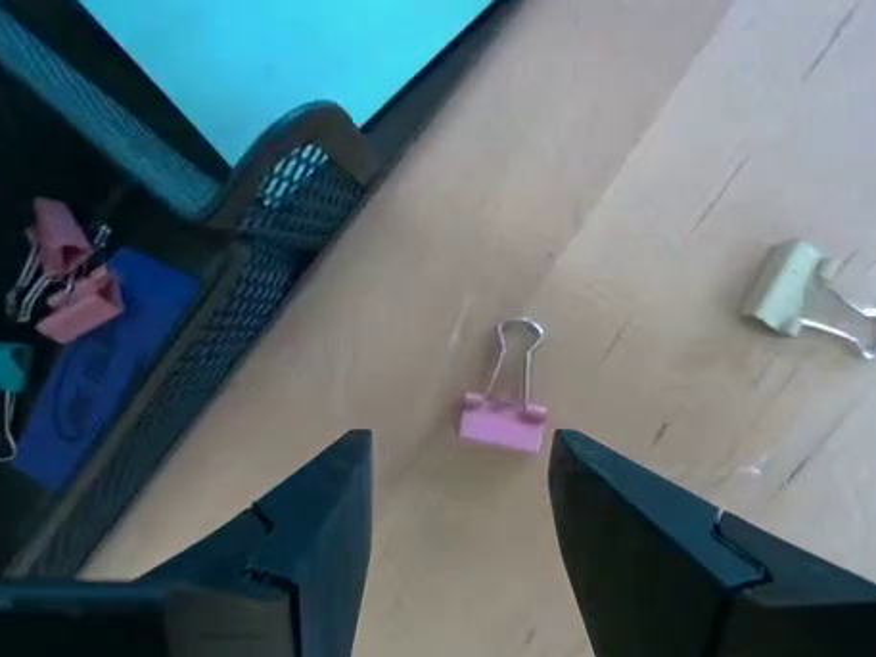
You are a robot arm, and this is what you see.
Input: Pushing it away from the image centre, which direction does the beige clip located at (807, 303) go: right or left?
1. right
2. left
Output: 1. right
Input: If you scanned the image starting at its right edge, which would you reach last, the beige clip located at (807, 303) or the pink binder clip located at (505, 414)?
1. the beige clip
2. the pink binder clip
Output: 2. the pink binder clip
